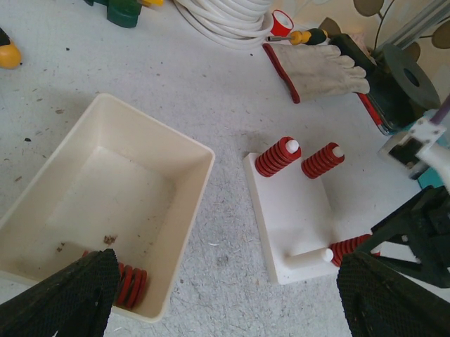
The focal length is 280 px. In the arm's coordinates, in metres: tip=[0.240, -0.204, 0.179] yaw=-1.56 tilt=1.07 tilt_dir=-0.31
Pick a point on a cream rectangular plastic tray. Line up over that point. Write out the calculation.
Cream rectangular plastic tray: pixel (125, 177)
Where the gripper would land: (138, 303)
Offset right in the image ~ -0.027 m
Offset up in the image ~ 0.113 m
Image right, in the arm's axes = (cos(yaw), sin(yaw)) = (cos(-1.56), sin(-1.56)) = (0.011, -1.000)
Image up, in the arm's axes = (-sin(yaw), cos(yaw)) = (1.000, 0.011)
Move = offset right * image right + offset up * image up = -0.027 * (0.011, -1.000) + 0.113 * (1.000, 0.011) = (0.113, 0.028) m
New position = tip + move = (0.240, -0.204) + (0.113, 0.028) = (0.353, -0.176) m
Length of the move = sqrt(0.113**2 + 0.028**2) = 0.116 m
Lined up to begin with (within 0.02 m)? 0.116 >= 0.02, so no
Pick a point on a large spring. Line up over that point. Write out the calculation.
Large spring: pixel (330, 156)
Where the gripper would land: (138, 303)
Offset right in the image ~ 0.203 m
Offset up in the image ~ 0.175 m
Image right, in the arm's axes = (cos(yaw), sin(yaw)) = (cos(-1.56), sin(-1.56)) = (0.011, -1.000)
Image up, in the arm's axes = (-sin(yaw), cos(yaw)) = (1.000, 0.011)
Move = offset right * image right + offset up * image up = 0.203 * (0.011, -1.000) + 0.175 * (1.000, 0.011) = (0.177, -0.201) m
New position = tip + move = (0.240, -0.204) + (0.177, -0.201) = (0.417, -0.405) m
Length of the move = sqrt(0.177**2 + (-0.201)**2) = 0.268 m
Lined up to begin with (within 0.02 m)? 0.268 >= 0.02, so no
